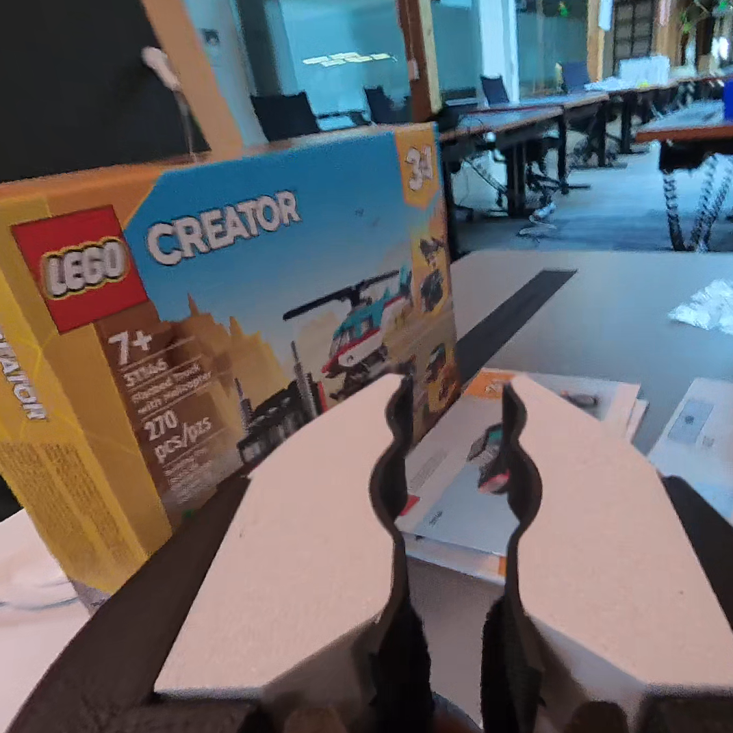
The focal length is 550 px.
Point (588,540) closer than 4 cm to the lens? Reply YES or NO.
NO
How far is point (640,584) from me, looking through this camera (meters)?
0.066 m
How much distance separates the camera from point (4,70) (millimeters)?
278 mm
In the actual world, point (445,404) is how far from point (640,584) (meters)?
0.335 m
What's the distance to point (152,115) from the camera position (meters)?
0.326 m
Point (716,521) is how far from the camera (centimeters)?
7.4 cm
